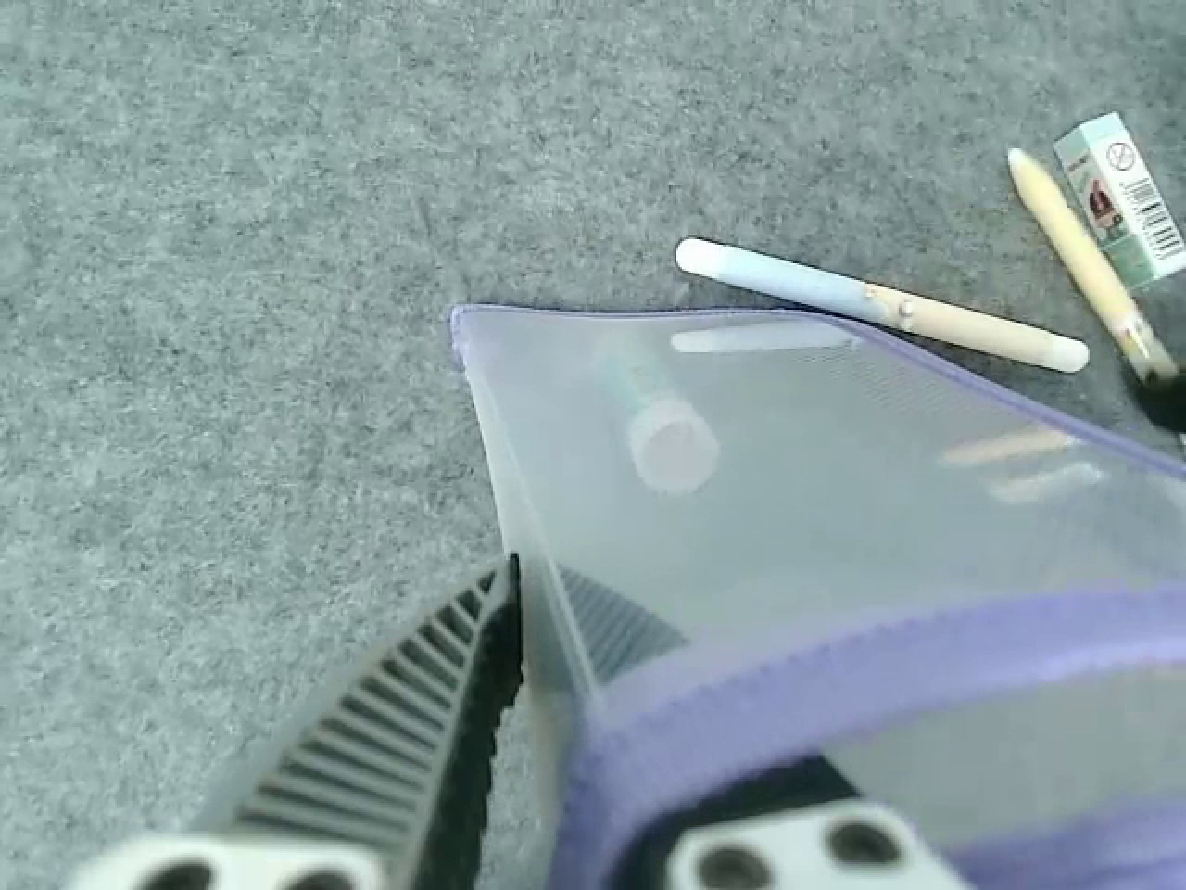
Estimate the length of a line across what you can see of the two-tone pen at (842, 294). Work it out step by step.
True span ≈ 14.3 cm
Opposite edges: (676, 250), (1088, 360)
Span in the image = √((1088 − 676)² + (360 − 250)²) = 426 px
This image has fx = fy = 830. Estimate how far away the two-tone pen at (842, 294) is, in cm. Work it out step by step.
Depth = focal length × true span ÷ span in the image = 830 × 14.3 ÷ 426 = 27.9 cm
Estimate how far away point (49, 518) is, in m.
0.253
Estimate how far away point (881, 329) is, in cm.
28.3
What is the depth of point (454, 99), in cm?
28.2
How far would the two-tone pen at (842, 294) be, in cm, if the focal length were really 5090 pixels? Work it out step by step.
Depth = focal length × true span ÷ span in the image = 5090 × 14.3 ÷ 426 = 170.9 cm
